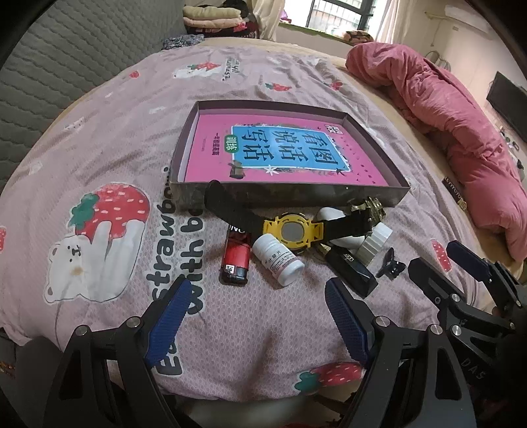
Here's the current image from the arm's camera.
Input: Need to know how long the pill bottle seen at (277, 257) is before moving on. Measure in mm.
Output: 50
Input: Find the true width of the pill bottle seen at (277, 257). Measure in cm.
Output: 2.5
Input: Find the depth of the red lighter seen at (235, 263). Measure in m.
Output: 0.179
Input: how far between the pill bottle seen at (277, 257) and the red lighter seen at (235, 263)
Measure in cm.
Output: 3.8
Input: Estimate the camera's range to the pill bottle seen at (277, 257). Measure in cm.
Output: 17.3
